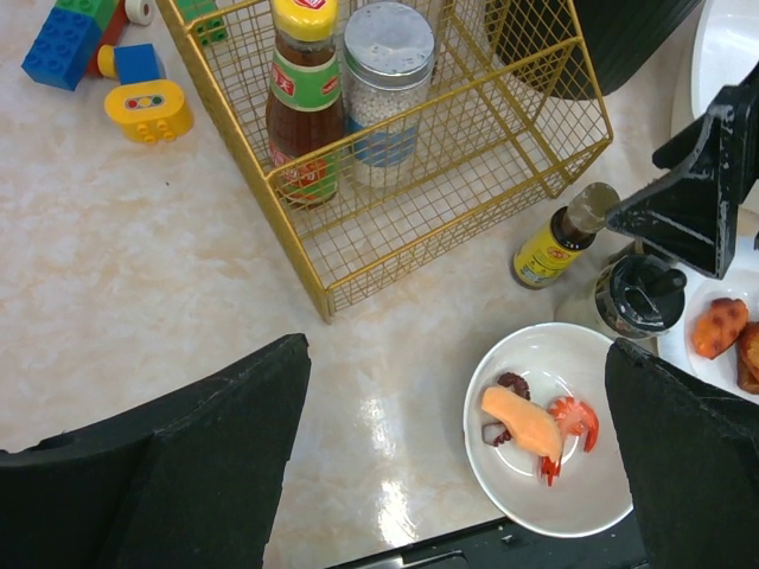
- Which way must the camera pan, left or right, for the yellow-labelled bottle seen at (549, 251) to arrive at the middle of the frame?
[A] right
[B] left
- [A] right
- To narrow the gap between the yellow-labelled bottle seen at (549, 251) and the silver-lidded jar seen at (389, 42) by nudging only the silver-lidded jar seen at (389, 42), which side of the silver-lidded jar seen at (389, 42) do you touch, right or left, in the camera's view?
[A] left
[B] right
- [A] left
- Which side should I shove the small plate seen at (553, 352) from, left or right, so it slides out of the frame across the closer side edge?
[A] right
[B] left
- [B] left
